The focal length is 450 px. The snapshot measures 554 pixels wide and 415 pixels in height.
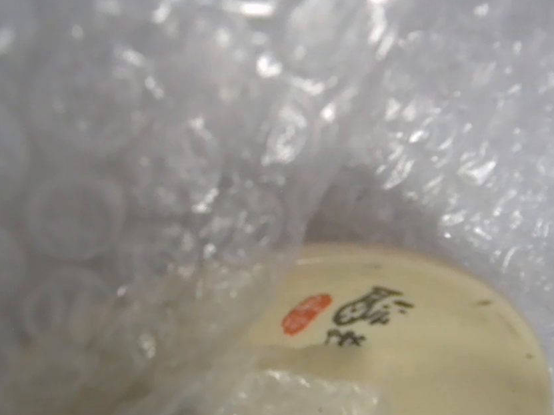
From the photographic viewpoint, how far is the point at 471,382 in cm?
11.6

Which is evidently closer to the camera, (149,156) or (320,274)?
(149,156)

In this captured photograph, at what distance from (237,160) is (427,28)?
0.037 m

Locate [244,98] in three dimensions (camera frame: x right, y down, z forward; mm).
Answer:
(-5, -15, 69)

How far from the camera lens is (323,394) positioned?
0.101 metres

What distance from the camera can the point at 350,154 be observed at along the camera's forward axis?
8.1 cm

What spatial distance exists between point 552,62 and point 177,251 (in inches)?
2.98

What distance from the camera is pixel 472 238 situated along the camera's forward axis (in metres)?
0.101

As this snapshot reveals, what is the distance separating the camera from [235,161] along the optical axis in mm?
72

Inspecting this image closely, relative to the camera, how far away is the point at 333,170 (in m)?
0.080

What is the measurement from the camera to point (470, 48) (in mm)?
83

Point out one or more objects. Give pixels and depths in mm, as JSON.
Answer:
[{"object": "cream plate", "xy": [465, 390], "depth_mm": 116}]

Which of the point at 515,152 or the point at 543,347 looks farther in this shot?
the point at 543,347

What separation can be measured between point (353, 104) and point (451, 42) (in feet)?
0.063

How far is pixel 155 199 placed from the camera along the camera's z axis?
0.069 m

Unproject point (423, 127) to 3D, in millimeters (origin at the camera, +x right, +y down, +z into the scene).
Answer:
(25, -13, 85)

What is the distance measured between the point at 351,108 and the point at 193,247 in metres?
0.034

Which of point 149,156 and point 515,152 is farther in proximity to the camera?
point 515,152
